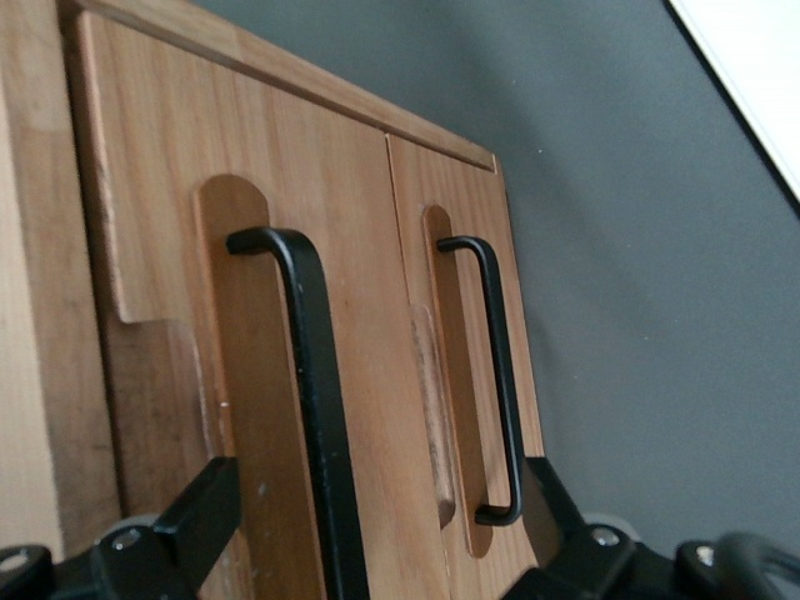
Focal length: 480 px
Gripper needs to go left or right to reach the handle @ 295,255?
left
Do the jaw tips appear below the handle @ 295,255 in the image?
yes
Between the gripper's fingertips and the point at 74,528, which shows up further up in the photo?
the gripper's fingertips
